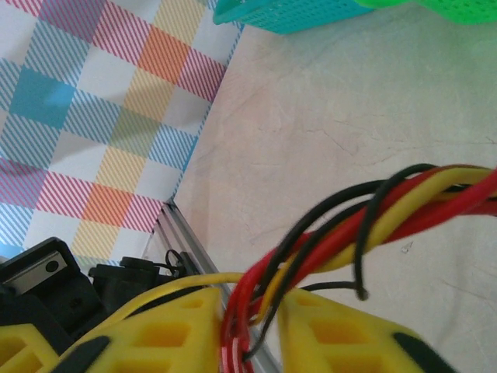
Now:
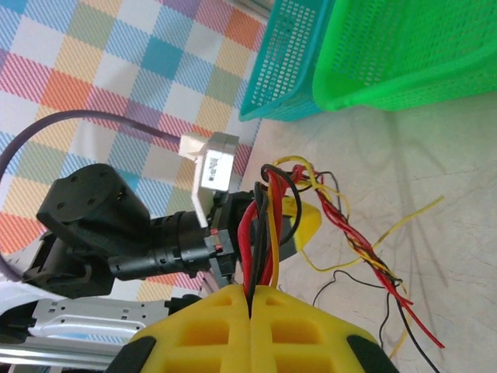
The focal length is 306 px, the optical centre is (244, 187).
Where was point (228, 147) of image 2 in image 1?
moved
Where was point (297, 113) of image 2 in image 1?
[298, 19]
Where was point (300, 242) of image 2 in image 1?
moved
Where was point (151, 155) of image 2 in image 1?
[91, 60]
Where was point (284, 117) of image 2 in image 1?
[276, 26]
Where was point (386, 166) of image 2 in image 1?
[434, 115]
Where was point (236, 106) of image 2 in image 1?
[210, 6]
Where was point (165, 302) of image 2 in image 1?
[97, 265]
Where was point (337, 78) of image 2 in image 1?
out of view
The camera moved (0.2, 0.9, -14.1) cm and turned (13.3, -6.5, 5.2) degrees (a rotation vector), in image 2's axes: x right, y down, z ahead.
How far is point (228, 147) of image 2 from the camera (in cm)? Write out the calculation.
In image 1: it moved, so can't triangulate
Depth ≈ 24.1 cm
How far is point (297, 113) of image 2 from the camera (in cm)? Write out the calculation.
In image 1: (298, 19)
Lens distortion: small
Corrected for the turn = (298, 19) rotated by (-13.3, 6.5, -5.2) degrees = (316, 94)
Parallax in x = 316 - 297 = 19 px
Pixels from centre = 316 - 244 = 72 px
Depth = (focal length · move right - pixels from centre · move ahead) / parallax = (306 · 0.2 - 72 · (-14.1)) / 19 = (61.2 - (-1015.2)) / 19 = 1076.4 / 19 = 56.7 cm
